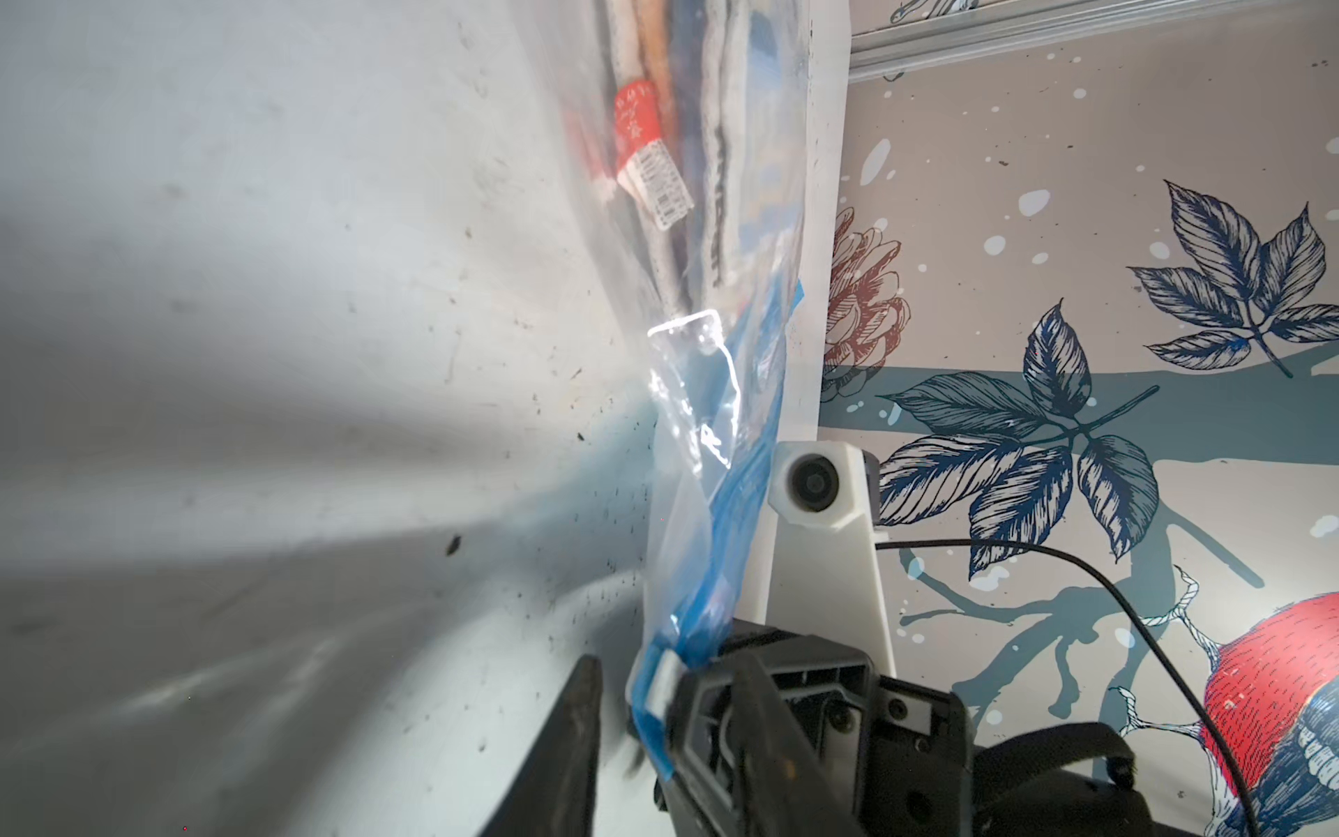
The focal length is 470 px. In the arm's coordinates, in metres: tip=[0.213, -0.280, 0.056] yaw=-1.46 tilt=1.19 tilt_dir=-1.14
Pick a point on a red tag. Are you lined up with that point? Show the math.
Red tag: at (634, 102)
Where the gripper would land, going straight down: (502, 624)
Offset right in the image ≈ 0.041 m
Offset up in the image ≈ 0.119 m
Image right, in the arm's axes = (cos(yaw), sin(yaw)) = (cos(-1.46), sin(-1.46)) = (0.111, -0.994)
Image up, in the arm's axes = (-sin(yaw), cos(yaw)) = (0.994, 0.111)
Move = offset right * image right + offset up * image up = 0.041 * (0.111, -0.994) + 0.119 * (0.994, 0.111) = (0.123, -0.028) m
Goal = tip + move = (0.213, -0.280) + (0.123, -0.028) = (0.336, -0.308) m
Length of the move = sqrt(0.123^2 + (-0.028)^2) = 0.126 m
Lined up (within 0.02 m)? 0.126 >= 0.02, so no
